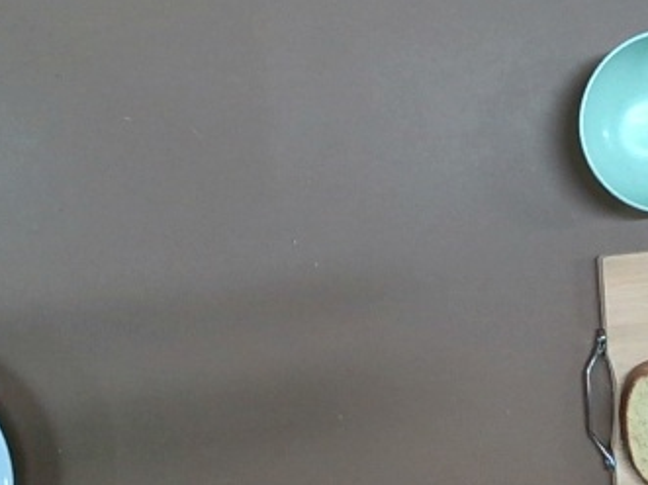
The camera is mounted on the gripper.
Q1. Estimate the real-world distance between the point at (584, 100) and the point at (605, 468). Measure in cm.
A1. 29.9 centimeters

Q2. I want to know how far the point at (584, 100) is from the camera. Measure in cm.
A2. 52.5 centimeters

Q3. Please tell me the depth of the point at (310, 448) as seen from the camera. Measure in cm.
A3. 62.2 centimeters

